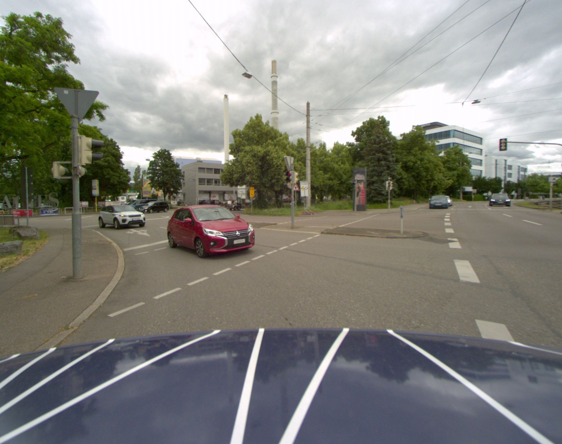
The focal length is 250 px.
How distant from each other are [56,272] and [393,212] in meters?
25.7

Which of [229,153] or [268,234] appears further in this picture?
[229,153]

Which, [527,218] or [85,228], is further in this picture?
[85,228]

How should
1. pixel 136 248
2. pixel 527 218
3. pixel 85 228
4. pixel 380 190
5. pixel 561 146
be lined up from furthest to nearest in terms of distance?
pixel 380 190 → pixel 561 146 → pixel 85 228 → pixel 527 218 → pixel 136 248

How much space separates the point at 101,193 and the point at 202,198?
3461cm

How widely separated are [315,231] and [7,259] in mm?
11083

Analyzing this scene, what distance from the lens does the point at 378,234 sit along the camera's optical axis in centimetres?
1025

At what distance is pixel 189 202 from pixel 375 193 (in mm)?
57795

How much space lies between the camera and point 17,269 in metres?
5.92

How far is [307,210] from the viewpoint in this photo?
2855 centimetres

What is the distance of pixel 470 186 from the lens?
277ft

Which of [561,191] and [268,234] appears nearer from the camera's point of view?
[268,234]

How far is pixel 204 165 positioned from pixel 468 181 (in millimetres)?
72574

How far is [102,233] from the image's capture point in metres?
14.4

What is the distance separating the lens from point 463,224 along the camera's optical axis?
13260 mm

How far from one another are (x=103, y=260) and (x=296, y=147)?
153ft

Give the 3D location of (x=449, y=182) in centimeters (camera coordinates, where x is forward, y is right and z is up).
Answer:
(5714, 3627, 886)

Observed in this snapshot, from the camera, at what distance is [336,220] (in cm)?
1860

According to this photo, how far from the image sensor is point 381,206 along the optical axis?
32716mm

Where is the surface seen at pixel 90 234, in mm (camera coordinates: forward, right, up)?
(13806, -11144, -761)

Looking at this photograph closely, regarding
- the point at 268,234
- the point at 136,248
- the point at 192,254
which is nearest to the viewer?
the point at 192,254

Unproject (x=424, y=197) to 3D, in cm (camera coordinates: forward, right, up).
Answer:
(5564, 3009, 530)

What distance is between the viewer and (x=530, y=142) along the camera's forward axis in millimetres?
20968
